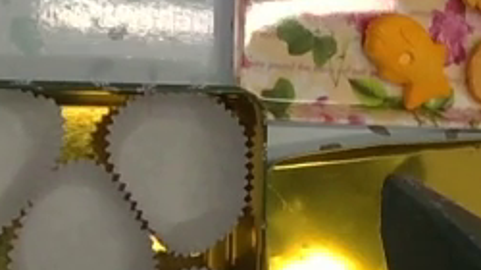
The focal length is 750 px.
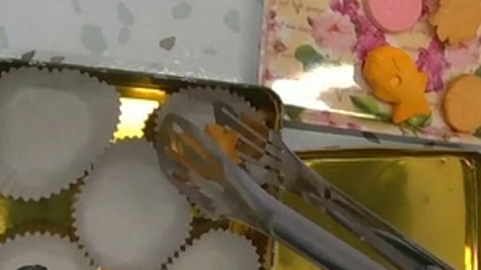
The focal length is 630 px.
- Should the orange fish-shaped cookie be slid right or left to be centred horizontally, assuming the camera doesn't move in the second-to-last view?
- Left
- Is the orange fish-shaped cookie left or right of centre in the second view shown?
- Right
